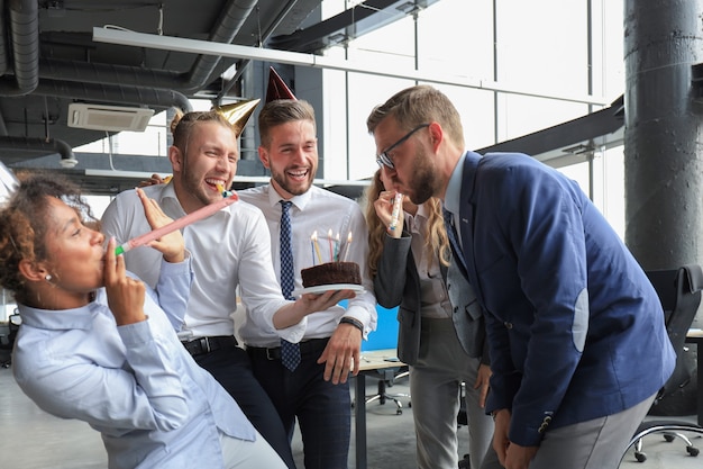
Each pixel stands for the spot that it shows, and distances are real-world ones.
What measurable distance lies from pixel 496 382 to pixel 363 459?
8.08ft

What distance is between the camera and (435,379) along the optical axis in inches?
104

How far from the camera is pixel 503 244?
1591 millimetres

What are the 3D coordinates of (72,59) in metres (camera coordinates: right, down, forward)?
(-4.76, -2.99, 11.70)

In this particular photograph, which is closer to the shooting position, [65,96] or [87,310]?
[87,310]

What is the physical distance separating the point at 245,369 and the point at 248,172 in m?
13.4

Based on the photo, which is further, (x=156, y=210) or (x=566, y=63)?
(x=566, y=63)

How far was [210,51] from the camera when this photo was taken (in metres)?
7.07

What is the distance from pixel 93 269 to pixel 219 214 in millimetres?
695

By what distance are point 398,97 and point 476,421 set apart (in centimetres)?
136

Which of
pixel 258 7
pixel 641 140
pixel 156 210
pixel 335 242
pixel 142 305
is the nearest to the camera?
pixel 142 305

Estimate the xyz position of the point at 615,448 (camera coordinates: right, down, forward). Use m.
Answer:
(0.62, 0.50, 1.61)

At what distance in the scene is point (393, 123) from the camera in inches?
71.2

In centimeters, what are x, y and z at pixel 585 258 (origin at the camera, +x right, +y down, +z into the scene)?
(52, 5, 153)

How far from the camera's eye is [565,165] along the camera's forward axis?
10945 mm

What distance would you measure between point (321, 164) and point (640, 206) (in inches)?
377

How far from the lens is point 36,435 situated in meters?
6.44

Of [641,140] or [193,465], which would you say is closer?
[193,465]

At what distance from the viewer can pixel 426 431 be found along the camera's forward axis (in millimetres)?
2629

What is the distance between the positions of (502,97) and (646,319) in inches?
409

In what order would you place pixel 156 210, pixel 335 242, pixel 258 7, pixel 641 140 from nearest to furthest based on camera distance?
1. pixel 156 210
2. pixel 335 242
3. pixel 641 140
4. pixel 258 7

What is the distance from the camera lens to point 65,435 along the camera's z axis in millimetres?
6332

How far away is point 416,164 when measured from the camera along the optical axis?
5.82ft
